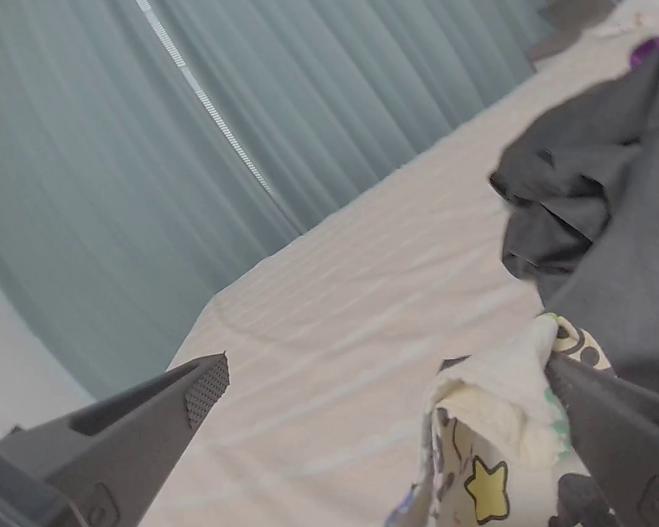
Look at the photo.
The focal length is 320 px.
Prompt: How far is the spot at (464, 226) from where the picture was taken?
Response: 40.7 centimetres

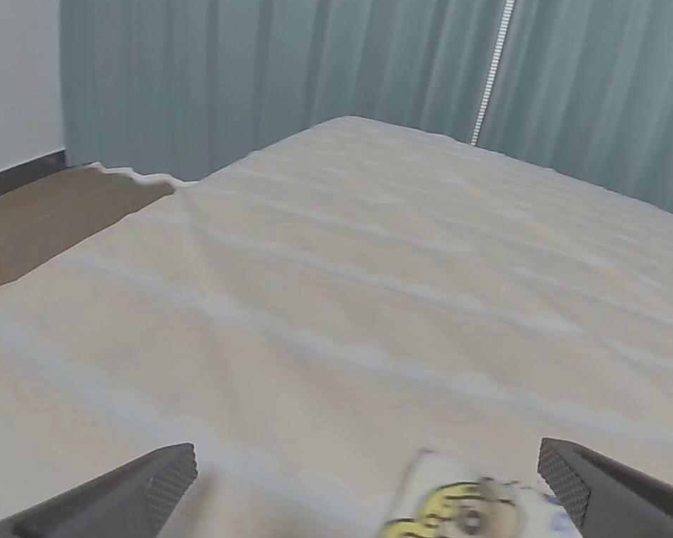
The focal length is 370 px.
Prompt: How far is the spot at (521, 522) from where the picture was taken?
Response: 10.9 centimetres

